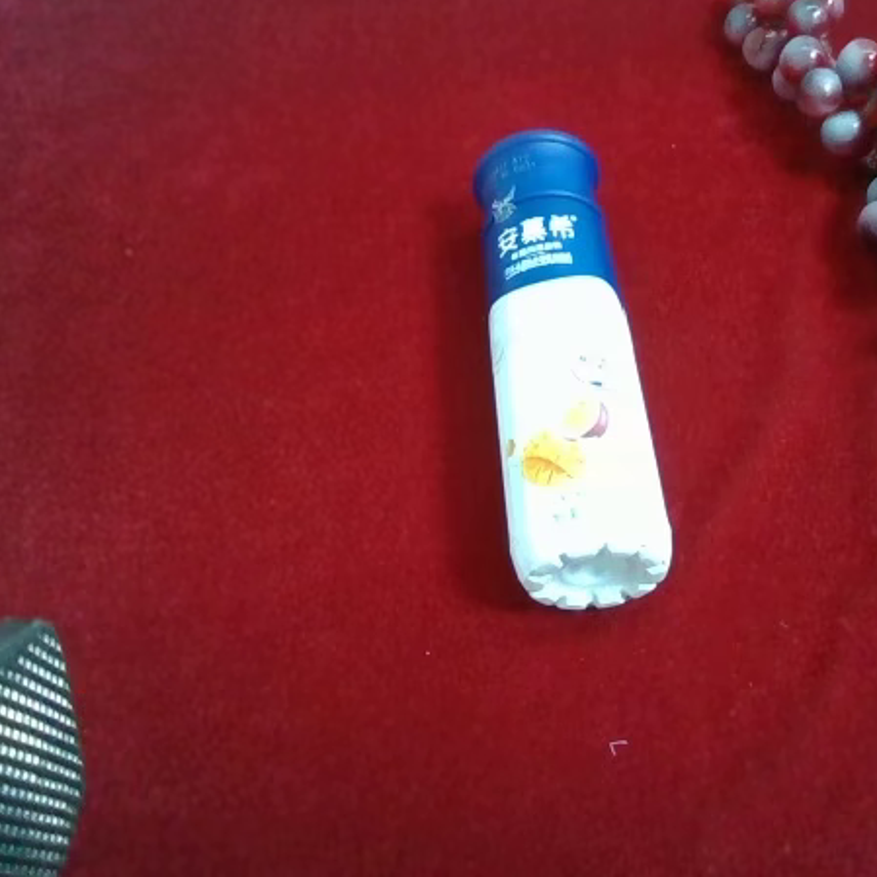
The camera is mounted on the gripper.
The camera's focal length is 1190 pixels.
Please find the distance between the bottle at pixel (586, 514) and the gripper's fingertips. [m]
I'd put it at 0.232 metres.
